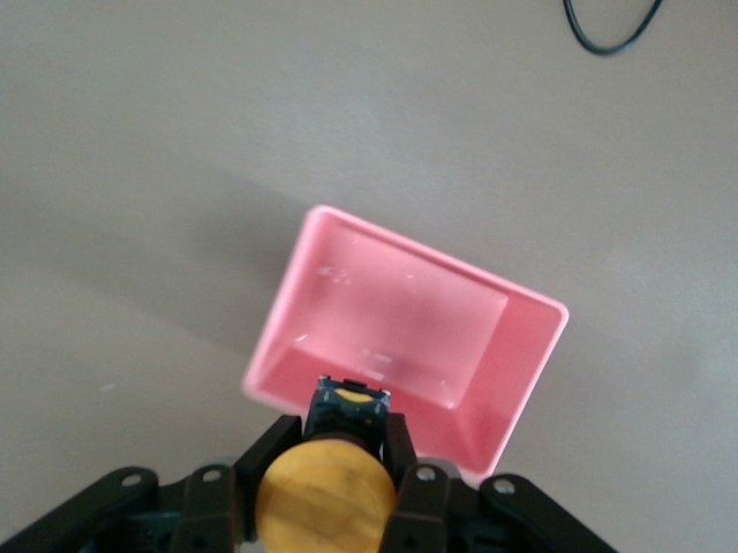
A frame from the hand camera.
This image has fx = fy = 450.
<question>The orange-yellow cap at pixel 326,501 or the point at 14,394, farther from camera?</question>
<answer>The point at 14,394</answer>
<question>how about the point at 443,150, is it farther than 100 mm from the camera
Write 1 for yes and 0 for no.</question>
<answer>1</answer>
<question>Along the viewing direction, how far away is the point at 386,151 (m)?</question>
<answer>Around 0.286 m</answer>
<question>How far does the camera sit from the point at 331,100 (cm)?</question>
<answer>Around 28.1 cm</answer>
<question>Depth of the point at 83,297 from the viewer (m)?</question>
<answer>Around 0.299 m</answer>
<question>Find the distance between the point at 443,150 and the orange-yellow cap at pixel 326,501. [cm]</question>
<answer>Around 22.8 cm</answer>
